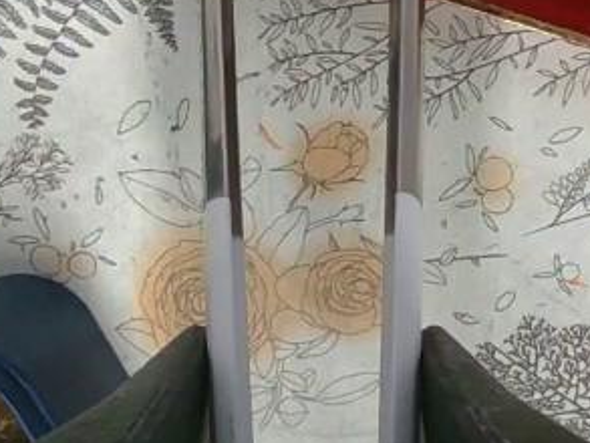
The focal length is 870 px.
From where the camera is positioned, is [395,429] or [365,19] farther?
[365,19]

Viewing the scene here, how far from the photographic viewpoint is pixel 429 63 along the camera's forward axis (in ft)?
0.768

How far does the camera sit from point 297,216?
246mm

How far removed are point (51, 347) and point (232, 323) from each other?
10.5 cm

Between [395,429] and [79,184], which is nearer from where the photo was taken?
[395,429]

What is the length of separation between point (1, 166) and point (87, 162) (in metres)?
0.024

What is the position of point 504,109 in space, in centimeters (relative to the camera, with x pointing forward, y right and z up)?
(23.7, 5.7, 3.0)

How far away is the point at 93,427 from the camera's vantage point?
9.8cm

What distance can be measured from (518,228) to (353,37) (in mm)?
71

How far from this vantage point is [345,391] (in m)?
0.259

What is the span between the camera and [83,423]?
100mm

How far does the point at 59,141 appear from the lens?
0.243 m

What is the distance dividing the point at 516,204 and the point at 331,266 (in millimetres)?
55

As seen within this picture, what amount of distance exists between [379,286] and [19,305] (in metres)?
0.099

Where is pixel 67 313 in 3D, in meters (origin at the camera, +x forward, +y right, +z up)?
(0.244, -0.063, -0.026)

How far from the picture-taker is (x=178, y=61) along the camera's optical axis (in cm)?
23.6

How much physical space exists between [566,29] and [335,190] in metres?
0.075

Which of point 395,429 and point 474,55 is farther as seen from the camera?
point 474,55

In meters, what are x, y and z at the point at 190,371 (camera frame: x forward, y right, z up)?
(0.120, -0.014, -0.021)

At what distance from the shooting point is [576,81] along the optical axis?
0.234m

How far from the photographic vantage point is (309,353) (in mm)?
256
